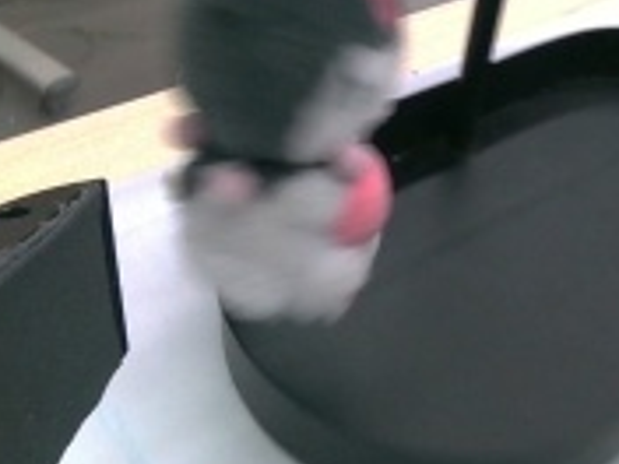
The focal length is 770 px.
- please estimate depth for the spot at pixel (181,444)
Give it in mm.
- 230mm or so.
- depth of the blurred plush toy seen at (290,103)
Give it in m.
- It's 0.171m away.
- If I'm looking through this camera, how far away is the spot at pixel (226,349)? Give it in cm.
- About 23.4cm from the camera.
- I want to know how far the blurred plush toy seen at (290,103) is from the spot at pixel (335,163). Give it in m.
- Somewhere around 0.024m.
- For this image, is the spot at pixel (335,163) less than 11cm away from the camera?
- No.
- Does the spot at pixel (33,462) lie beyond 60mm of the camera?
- Yes.
